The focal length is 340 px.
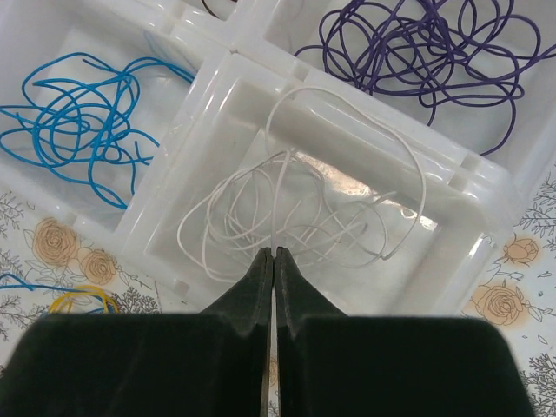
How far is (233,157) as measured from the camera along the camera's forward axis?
0.22 m

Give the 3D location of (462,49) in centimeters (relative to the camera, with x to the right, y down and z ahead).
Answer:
(11.5, -10.2, 21.0)

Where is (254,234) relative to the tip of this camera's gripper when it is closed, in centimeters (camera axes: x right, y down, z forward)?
(-1.6, -0.4, 9.5)

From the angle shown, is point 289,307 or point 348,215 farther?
point 348,215

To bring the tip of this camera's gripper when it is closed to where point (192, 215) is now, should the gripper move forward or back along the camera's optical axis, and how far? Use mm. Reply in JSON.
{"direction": "forward", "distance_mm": 51}

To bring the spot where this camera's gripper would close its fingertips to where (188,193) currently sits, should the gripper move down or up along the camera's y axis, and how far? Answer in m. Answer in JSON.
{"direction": "up", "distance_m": 0.029}

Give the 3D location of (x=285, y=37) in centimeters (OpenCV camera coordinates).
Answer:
(0.4, -9.7, 18.9)

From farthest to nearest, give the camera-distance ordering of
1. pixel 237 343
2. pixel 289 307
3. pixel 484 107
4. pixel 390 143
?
pixel 484 107, pixel 390 143, pixel 289 307, pixel 237 343

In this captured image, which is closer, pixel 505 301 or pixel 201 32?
pixel 201 32

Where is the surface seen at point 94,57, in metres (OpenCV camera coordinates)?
(-0.134, -0.113, 0.247)

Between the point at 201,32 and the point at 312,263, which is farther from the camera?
the point at 312,263

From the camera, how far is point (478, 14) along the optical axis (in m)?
0.22

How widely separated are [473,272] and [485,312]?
0.06m

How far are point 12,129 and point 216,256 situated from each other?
0.17m

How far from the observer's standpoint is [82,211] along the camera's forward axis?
0.18m

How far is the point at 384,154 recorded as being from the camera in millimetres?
161

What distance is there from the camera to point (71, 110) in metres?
0.24

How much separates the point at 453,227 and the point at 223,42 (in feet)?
0.56

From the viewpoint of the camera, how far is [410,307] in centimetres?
21.2

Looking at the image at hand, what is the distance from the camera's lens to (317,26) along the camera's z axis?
9.25 inches

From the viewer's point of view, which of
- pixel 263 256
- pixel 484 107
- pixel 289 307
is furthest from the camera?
pixel 484 107

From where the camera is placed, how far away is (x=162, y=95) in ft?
0.81

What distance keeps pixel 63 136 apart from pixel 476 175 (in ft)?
0.91

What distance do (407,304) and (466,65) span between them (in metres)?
0.16

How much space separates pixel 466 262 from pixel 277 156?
0.14 meters

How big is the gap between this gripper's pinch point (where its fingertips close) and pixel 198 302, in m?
0.05

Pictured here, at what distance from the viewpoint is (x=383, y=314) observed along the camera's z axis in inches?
9.27
